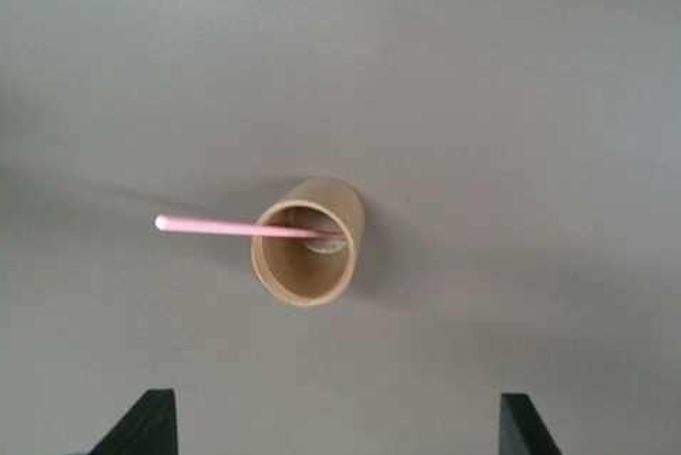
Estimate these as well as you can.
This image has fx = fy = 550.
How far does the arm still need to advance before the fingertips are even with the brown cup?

~0.309 m

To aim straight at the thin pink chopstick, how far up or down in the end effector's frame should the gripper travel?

0.027 m up

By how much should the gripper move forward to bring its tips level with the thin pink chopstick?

~0.180 m

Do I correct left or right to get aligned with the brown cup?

left

